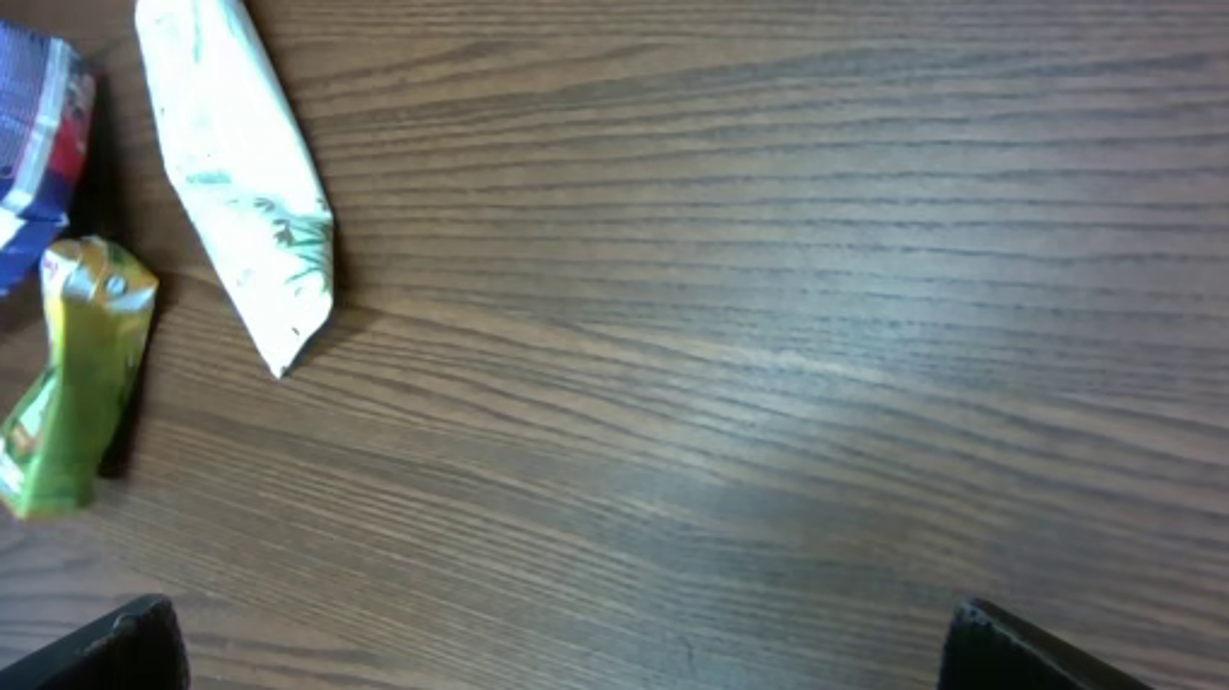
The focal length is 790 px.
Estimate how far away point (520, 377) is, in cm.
34.1
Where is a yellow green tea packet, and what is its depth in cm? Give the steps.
Pixel: (37, 466)
Opposite edges: (25, 516), (112, 245)
Size in pixels = sqrt((112 - 25)**2 + (516 - 245)**2) = 285 px
True size ~ 14.3 cm
Depth = focal length * true size / size in pixels = 790 * 14.3 / 285 = 39.6 cm
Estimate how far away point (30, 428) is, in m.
0.38
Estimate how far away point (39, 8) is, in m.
0.46
